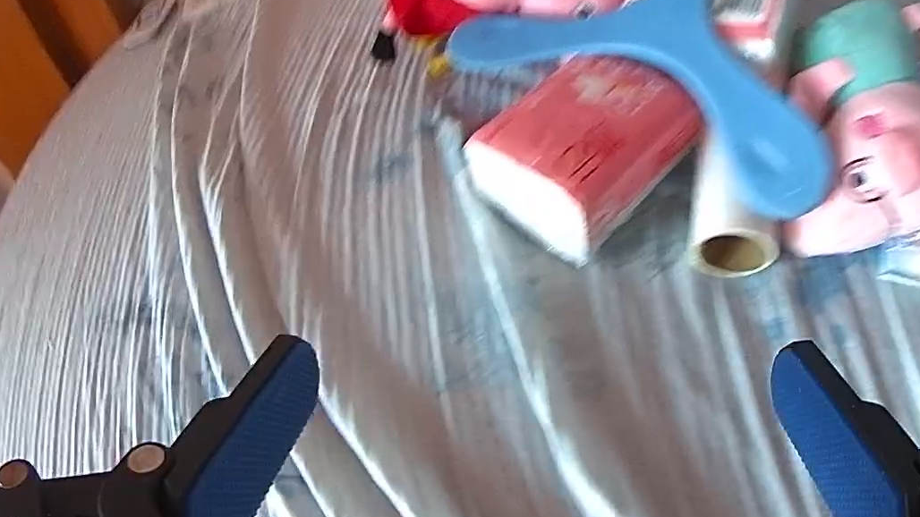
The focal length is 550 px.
(1) To place the blue three-armed boomerang at the horizontal centre of the image, should we move it left or right?
Solution: left
(2) To move the blue three-armed boomerang at pixel (x=660, y=44) onto the spot where the red tissue pack at pixel (x=587, y=152) is, which way and how far in camera left/right, up/down and forward/back? (in millimetres)
Solution: 47 to the left, 67 down, 31 back
(3) is the red tissue pack more than 190 mm across
(yes/no)
Solution: No.
